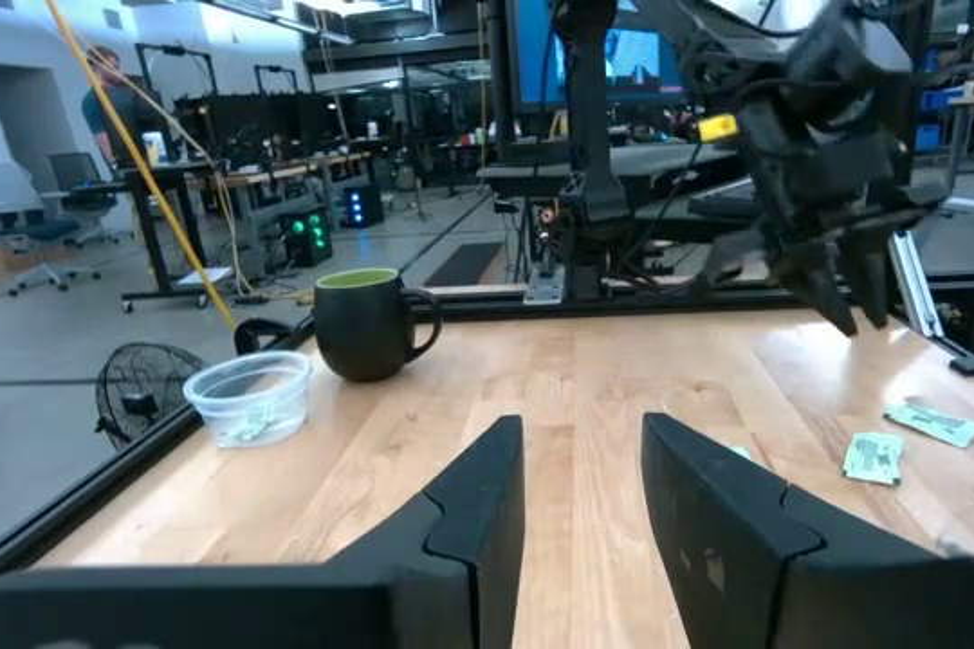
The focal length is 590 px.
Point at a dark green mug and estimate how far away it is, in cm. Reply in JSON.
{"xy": [365, 323], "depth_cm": 57.6}
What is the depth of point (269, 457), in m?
0.486
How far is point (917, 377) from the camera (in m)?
0.529
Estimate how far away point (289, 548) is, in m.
0.373
